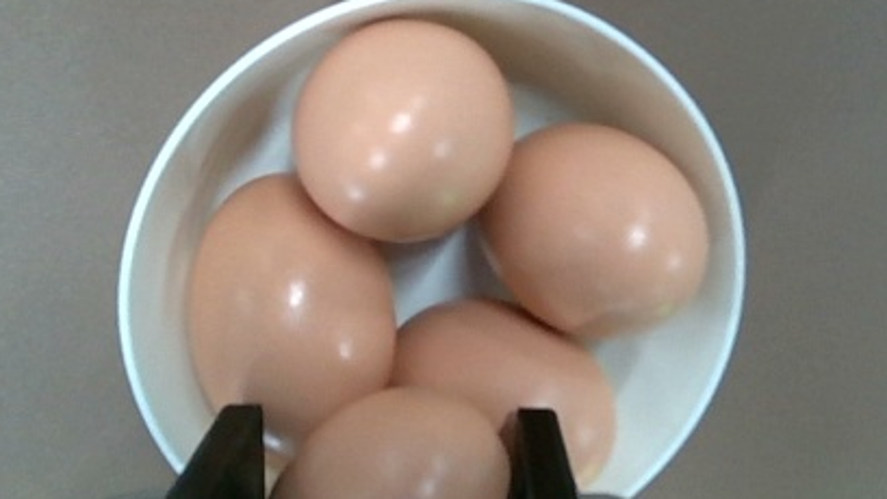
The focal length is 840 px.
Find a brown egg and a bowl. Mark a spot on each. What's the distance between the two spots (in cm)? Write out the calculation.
Brown egg: pixel (597, 239), depth ≈ 15.6 cm
Bowl: pixel (571, 68), depth ≈ 17.1 cm
Difference across the image ≈ 3.3 cm
Depth difference = 17.1 - 15.6 = 1.5 cm
Total distance = √(difference across the image² + depth difference²) = √(3.3² + 1.5²) = 3.6 cm
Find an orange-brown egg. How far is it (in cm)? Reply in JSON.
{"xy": [293, 315], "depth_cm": 15.9}
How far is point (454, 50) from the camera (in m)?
0.151
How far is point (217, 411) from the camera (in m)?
0.165
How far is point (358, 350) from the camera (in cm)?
16.3
